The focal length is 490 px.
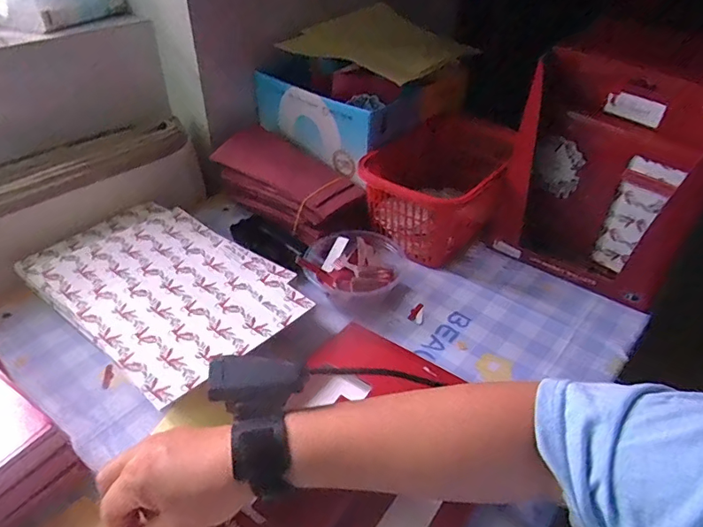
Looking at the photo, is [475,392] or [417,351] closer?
[475,392]

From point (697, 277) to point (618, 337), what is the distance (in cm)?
10.8

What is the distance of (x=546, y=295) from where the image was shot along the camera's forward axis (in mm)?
591

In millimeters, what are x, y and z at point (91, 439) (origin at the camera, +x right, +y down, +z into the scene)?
(-226, 154, 429)

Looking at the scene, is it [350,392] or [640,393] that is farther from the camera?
[350,392]

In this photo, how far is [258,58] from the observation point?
79.3 centimetres

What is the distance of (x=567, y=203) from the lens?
1.935ft

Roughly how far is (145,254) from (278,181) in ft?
0.601

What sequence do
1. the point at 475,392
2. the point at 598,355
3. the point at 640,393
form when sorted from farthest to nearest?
the point at 598,355, the point at 475,392, the point at 640,393

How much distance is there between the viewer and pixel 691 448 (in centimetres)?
25.8

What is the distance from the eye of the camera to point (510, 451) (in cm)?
31.6

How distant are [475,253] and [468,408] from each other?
0.352 metres

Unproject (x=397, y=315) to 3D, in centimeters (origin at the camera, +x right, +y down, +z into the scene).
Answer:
(5.1, 5.8, 54.8)

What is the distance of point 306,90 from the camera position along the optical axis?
0.641 m

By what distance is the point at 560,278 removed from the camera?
1.993 ft

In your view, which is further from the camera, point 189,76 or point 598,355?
point 189,76

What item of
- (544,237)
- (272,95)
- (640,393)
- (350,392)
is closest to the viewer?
(640,393)

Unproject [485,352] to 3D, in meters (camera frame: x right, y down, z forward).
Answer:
(0.140, 0.093, 0.514)

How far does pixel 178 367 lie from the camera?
1.429ft

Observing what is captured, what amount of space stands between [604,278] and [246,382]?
0.450m

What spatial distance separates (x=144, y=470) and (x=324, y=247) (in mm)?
357

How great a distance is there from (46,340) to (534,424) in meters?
0.480

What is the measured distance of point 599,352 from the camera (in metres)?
0.519
